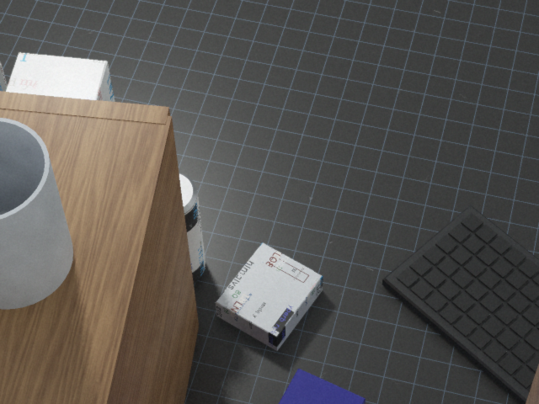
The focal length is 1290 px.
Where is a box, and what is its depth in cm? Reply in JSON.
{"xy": [269, 296], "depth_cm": 125.2}
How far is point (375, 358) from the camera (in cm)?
124.3
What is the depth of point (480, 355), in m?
1.227
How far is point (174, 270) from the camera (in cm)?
108.4
